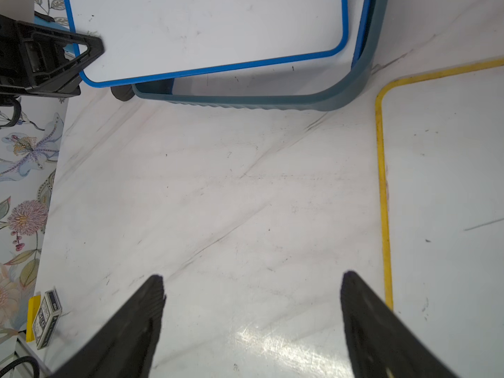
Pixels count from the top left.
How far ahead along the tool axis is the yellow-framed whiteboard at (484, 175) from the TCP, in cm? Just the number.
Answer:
10.2
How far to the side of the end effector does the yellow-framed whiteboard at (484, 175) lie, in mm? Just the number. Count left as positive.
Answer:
-188
